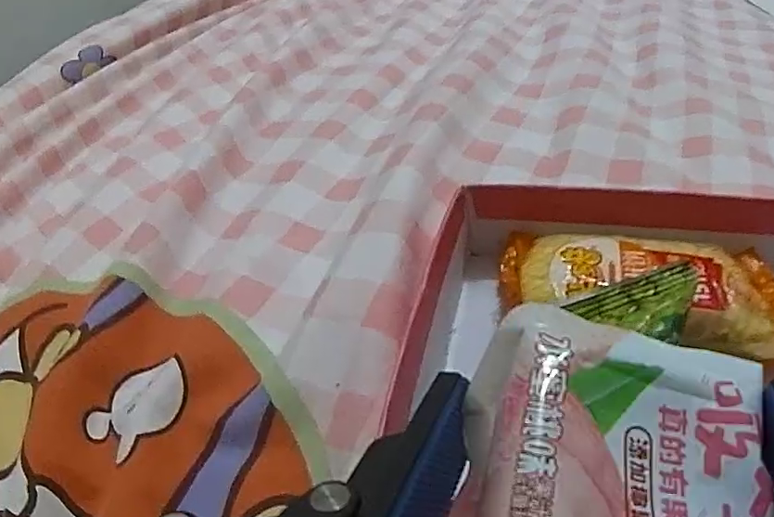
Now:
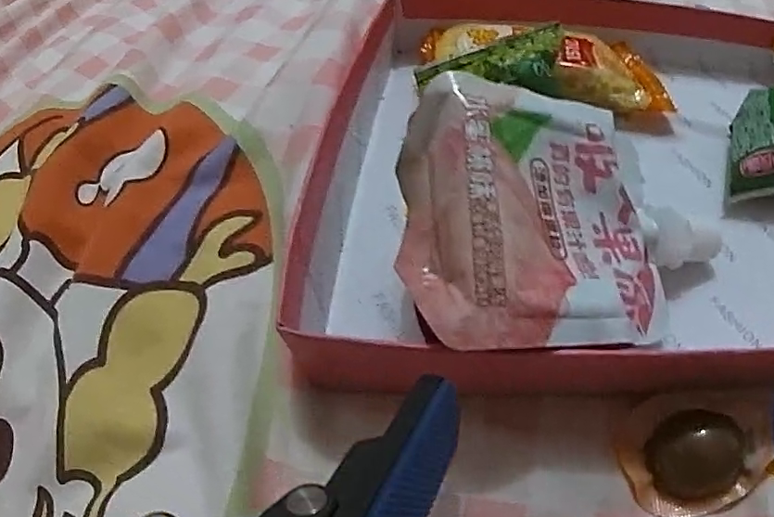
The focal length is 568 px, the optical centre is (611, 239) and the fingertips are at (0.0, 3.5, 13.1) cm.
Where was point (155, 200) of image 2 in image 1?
[176, 462]
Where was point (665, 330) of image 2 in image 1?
out of view
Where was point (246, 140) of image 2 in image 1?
[282, 395]
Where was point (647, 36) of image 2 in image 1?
out of view
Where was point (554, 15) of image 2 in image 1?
[669, 219]
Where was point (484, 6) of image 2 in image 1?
[579, 207]
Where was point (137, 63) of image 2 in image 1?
[150, 244]
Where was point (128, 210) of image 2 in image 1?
[144, 478]
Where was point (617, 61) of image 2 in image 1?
[752, 292]
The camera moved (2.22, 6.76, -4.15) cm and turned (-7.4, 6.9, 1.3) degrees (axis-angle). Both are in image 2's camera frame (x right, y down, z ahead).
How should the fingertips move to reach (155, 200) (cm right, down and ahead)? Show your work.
Match in image 1: (176, 462)
Lens distortion: too large to triangulate
Depth by eye ≈ 15.6 cm
Right of the camera ≈ -16.5 cm
Down from the camera ≈ -1.4 cm
From the fingertips = (right, down, depth) - fingertips = (-16.5, -1.4, 15.6) - (0.0, 3.5, 13.1) = (-16.5, -4.9, 2.5) cm
If I closed now, would that point be between the fingertips? no
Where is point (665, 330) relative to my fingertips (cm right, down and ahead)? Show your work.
Match in image 1: out of view, so can't triangulate
Depth by eye ≈ 16.6 cm
Right of the camera = (x - centre x) × depth / focal length = (665 - 611) × 16.6 / 568 = 1.6 cm
Down from the camera = (y - centre y) × depth / focal length = (330 - 239) × 16.6 / 568 = 2.7 cm
From the fingertips = (right, down, depth) - fingertips = (1.6, 2.7, 16.6) - (0.0, 3.5, 13.1) = (1.6, -0.8, 3.5) cm
If I closed now, would that point be between the fingertips? no
